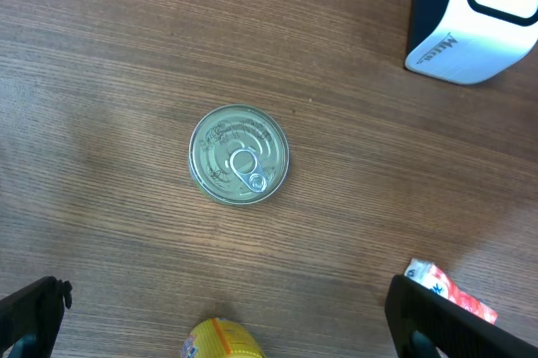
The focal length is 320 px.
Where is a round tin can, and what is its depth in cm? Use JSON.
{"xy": [239, 149], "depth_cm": 24.1}
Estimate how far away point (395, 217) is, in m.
0.291
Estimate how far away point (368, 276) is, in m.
0.279
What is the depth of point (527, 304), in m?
0.303
